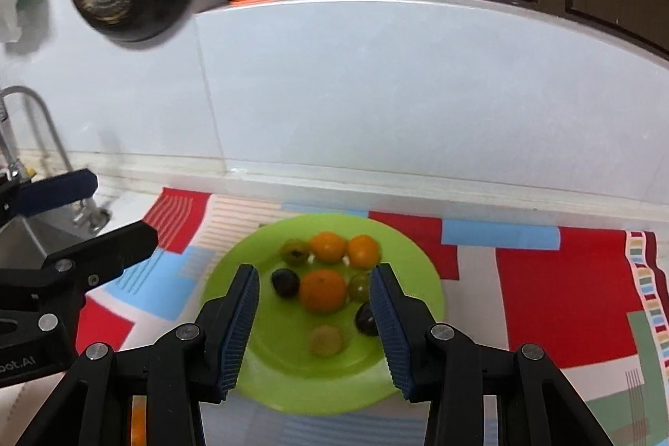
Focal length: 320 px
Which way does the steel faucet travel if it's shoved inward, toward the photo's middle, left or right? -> right
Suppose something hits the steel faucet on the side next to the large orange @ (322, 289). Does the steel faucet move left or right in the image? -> left
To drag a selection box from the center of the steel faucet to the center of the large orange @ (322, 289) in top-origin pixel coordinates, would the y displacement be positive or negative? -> positive
